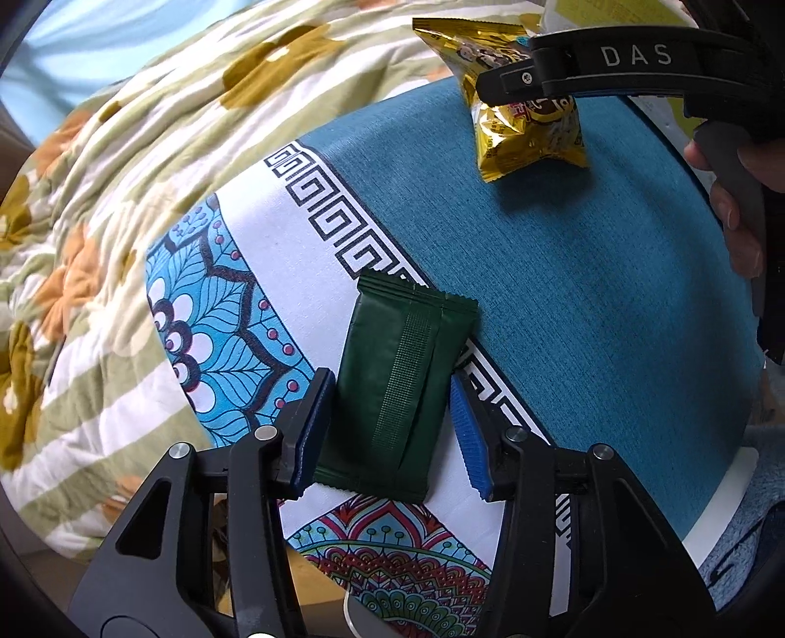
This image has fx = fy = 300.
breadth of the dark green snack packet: 4.0 centimeters
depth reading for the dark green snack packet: 10.5 centimeters
